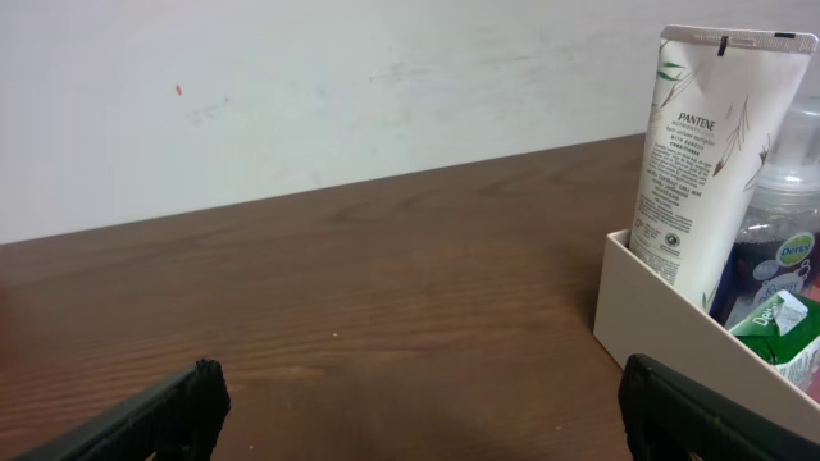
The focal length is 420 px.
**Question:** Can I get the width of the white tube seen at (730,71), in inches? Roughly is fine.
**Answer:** Around 2 in across.

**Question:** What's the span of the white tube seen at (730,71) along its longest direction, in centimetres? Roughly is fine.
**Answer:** Looks like 12 cm.

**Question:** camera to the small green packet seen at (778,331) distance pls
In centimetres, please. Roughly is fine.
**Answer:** Estimated at 21 cm.

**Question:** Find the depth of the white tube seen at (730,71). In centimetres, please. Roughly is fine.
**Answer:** 19 cm or so.

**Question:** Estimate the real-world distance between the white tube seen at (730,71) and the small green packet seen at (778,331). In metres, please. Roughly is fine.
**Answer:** My estimate is 0.14 m.

